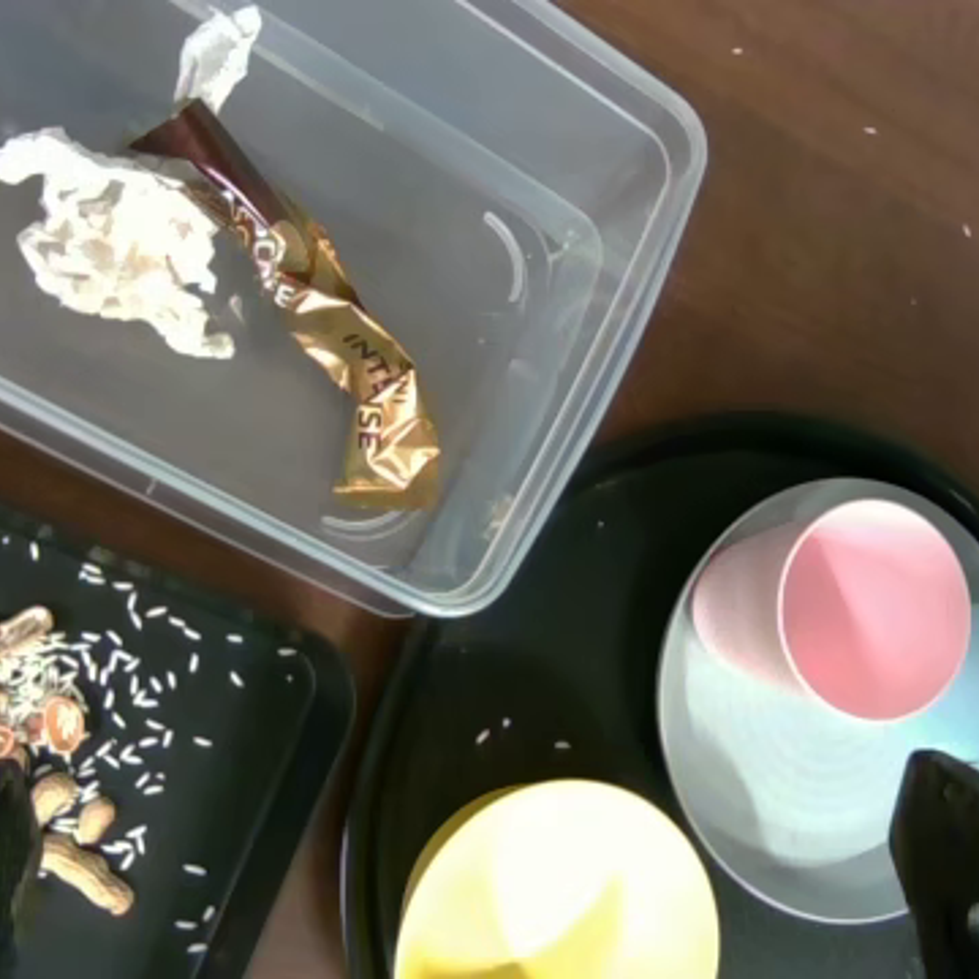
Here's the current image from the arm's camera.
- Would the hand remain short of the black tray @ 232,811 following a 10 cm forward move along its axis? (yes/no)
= Yes.
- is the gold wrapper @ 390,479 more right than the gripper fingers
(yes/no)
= No.
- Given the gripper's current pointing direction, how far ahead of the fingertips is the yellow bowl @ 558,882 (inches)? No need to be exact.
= 7
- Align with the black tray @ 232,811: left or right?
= left
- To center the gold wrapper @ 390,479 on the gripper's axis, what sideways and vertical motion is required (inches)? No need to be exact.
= left: 1, then down: 3
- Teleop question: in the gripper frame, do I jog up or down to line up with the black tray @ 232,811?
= down
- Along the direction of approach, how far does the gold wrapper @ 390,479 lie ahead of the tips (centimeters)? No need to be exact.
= 23
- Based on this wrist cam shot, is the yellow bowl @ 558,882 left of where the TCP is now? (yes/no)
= No.
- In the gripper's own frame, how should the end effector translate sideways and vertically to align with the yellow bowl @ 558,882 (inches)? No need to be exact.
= right: 1, then down: 9
